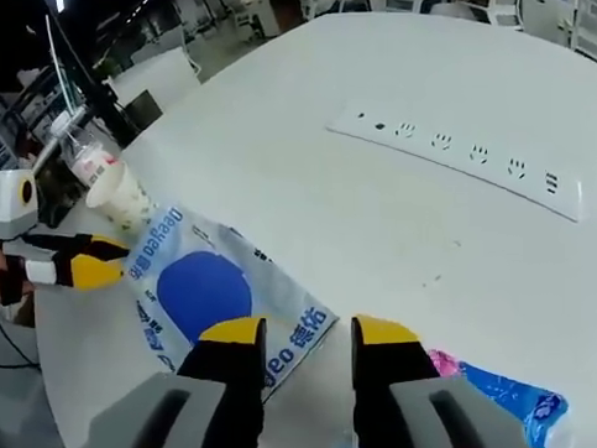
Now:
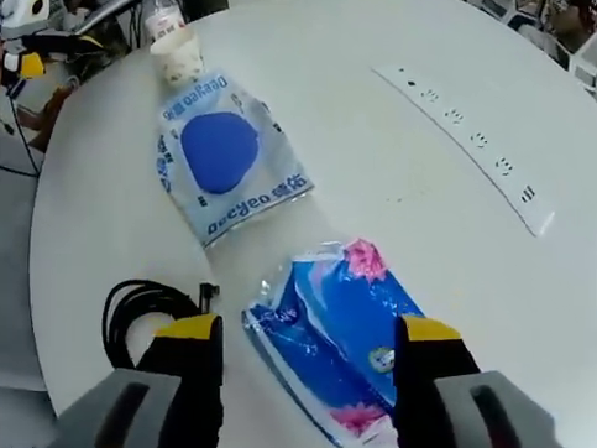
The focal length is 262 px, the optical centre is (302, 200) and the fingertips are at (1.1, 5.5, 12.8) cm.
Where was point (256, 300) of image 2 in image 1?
out of view
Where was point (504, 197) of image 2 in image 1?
[531, 201]
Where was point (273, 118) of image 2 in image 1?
[250, 242]
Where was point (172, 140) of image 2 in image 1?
[150, 303]
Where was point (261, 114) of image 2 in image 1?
[234, 242]
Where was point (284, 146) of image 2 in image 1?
[279, 276]
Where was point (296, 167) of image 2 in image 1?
[304, 300]
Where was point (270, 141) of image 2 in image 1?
[259, 275]
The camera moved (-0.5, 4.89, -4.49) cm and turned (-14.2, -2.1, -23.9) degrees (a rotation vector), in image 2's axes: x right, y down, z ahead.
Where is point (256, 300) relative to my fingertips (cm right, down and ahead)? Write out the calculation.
In image 1: out of view, so can't triangulate
Depth by eye ≈ 16.6 cm
Right of the camera ≈ -3.1 cm
Down from the camera ≈ 6.7 cm
Offset = (right, down, depth) − fingertips = (-3.1, 6.7, 16.6) − (1.1, 5.5, 12.8) = (-4.2, 1.2, 3.8) cm
Would the fingertips close on that exact spot? no
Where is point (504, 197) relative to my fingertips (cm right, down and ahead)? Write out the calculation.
In image 1: (531, 201)
Lens distortion: too large to triangulate
Depth by eye ≈ 20.4 cm
Right of the camera ≈ 20.2 cm
Down from the camera ≈ -0.4 cm
Offset = (right, down, depth) − fingertips = (20.2, -0.4, 20.4) − (1.1, 5.5, 12.8) = (19.1, -5.9, 7.6) cm
Would the fingertips close on that exact spot? no
